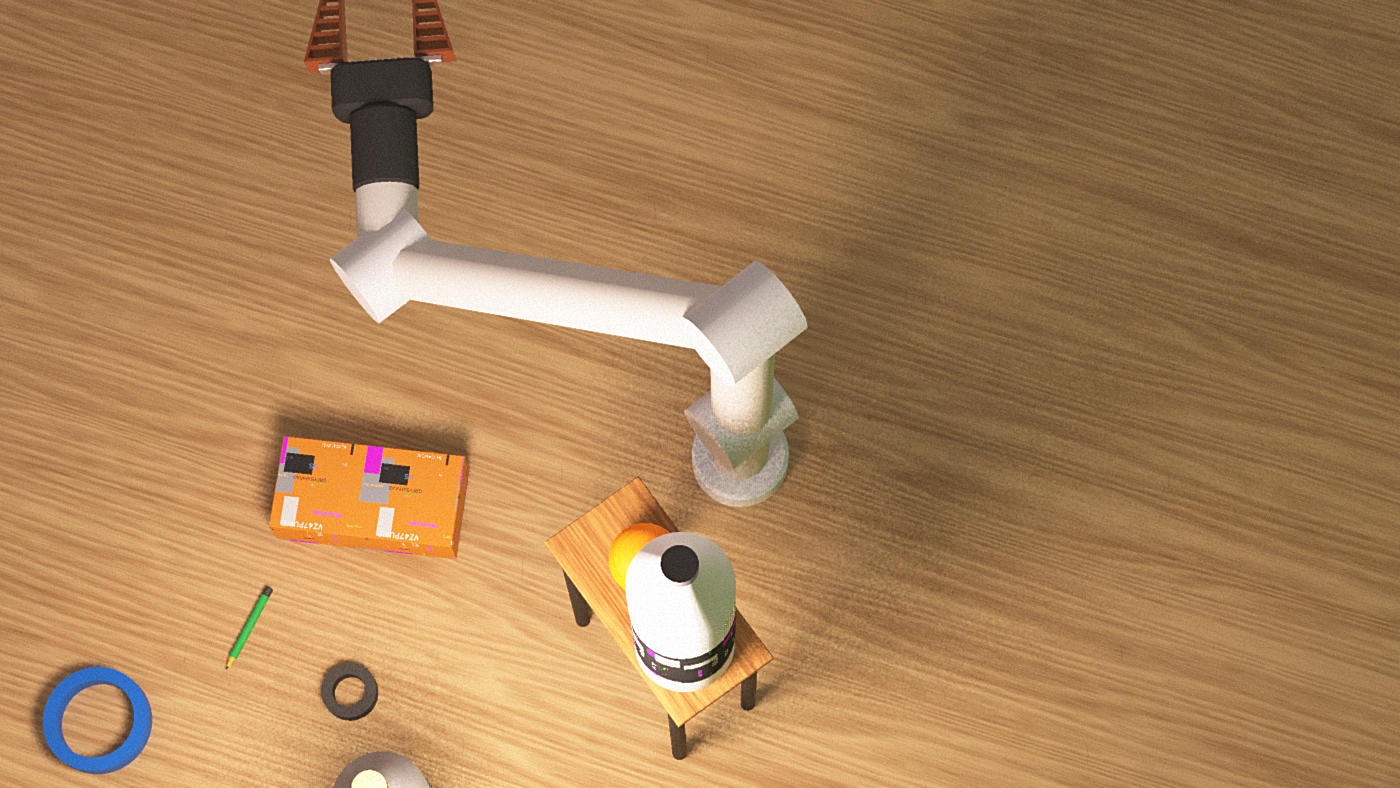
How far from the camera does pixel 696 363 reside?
2.769 metres

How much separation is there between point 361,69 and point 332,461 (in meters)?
0.416

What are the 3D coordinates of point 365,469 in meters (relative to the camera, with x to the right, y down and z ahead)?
(-0.330, 0.074, 2.683)

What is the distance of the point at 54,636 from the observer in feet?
8.840

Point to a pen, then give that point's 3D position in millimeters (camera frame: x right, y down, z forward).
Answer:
(249, 625), at (-445, 229, 2687)

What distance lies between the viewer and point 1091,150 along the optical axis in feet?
9.287

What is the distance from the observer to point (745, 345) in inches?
89.30

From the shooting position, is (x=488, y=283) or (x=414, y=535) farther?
(x=414, y=535)

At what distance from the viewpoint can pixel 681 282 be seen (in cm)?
232.3

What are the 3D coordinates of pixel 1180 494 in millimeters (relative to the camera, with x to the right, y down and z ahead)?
(482, 101, 2726)

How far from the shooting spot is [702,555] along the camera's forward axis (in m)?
2.135

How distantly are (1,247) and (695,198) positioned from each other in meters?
0.719

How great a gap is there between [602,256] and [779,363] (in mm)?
215

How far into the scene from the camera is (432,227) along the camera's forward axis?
281.2cm

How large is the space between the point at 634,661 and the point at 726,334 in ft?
1.048

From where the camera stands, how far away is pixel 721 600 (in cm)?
214.8

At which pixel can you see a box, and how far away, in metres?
[369,497], 2.675 metres

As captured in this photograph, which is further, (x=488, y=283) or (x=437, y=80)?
(x=437, y=80)

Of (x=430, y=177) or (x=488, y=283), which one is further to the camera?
(x=430, y=177)
